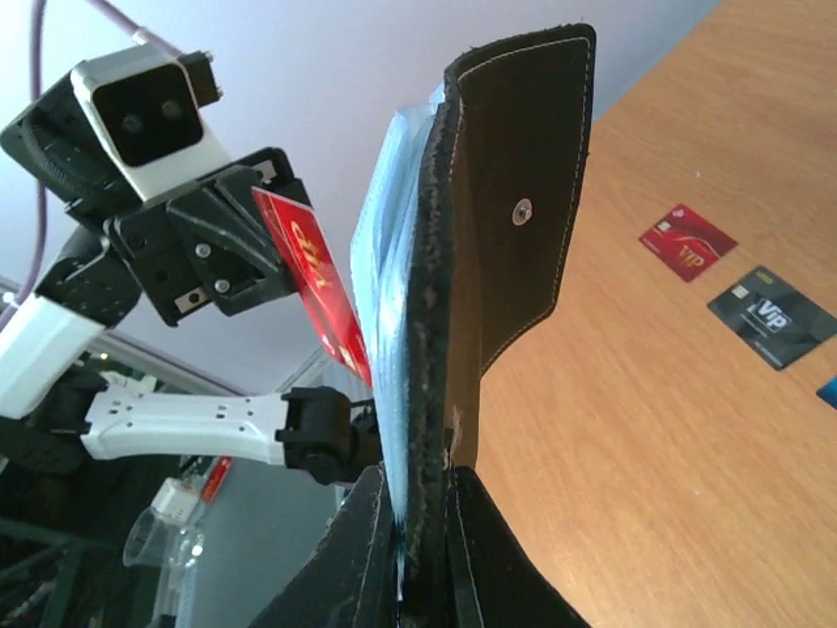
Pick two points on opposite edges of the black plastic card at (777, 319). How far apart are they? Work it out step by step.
True size ~ 7.9 cm
Edges: (738, 282), (811, 350)
Size in the image = sqrt((811 - 738)**2 + (350 - 282)**2) = 100 px
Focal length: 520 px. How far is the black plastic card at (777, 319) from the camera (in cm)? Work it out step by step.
Distance from the camera = focal length * true size / size in the image = 520 * 7.9 / 100 = 41.1 cm
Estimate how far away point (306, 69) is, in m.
0.634
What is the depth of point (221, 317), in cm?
81.5
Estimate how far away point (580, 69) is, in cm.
14.1
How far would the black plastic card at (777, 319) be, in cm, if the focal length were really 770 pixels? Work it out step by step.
Distance from the camera = focal length * true size / size in the image = 770 * 7.9 / 100 = 60.8 cm
